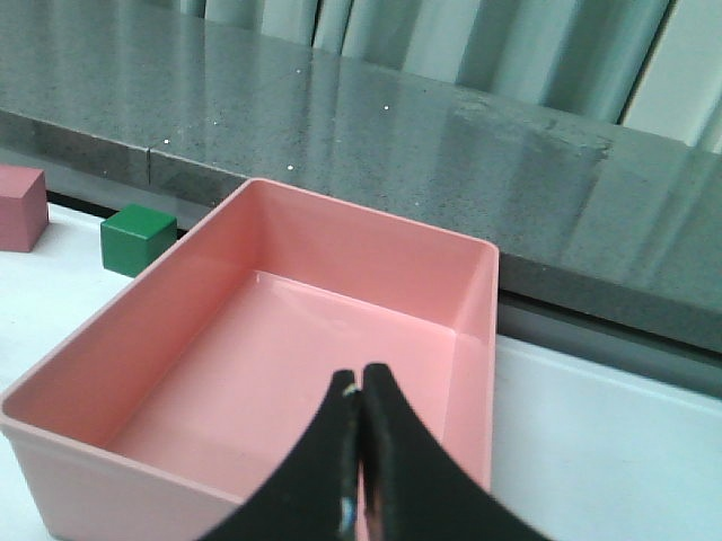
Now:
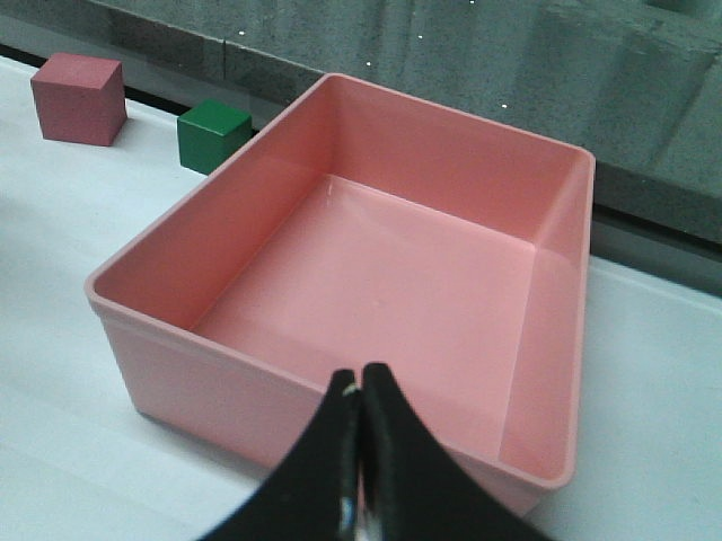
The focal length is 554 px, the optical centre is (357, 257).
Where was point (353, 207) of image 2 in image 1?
[280, 301]
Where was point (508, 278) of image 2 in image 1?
[430, 365]
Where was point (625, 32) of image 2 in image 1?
[523, 132]
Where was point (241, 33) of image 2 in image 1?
[166, 141]
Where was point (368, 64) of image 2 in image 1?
[289, 168]
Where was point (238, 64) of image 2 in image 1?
[163, 170]
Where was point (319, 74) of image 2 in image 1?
[243, 179]
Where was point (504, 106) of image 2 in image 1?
[417, 204]
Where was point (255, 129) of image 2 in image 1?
[183, 229]
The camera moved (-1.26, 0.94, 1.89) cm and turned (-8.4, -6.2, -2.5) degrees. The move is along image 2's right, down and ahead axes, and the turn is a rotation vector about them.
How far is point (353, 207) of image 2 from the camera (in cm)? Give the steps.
Same point in image 1: (280, 301)
Lens distortion: small
Corrected for the turn = (280, 301) rotated by (8.4, 6.2, 2.5) degrees = (340, 217)
Parallax in x = 340 - 353 = -13 px
Pixels from centre = 340 - 357 = -17 px
Depth = (focal length * move right - pixels from centre * move ahead) / parallax = (554 * (-1.26) - (-17) * 1.89) / (-13) = (-698.04 - (-32.13)) / (-13) = -665.91 / (-13) = 51.2 cm
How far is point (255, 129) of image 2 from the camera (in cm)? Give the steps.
Same point in image 1: (183, 229)
Lens distortion: small
Corrected for the turn = (183, 229) rotated by (8.4, 6.2, 2.5) degrees = (247, 142)
Parallax in y = 142 - 129 = 13 px
Pixels from centre = 142 - 257 = -115 px
Depth = (focal length * move down - pixels from centre * move ahead) / parallax = (554 * 0.94 - (-115) * 1.89) / 13 = (520.76 - (-217.35)) / 13 = 738.11 / 13 = 56.8 cm
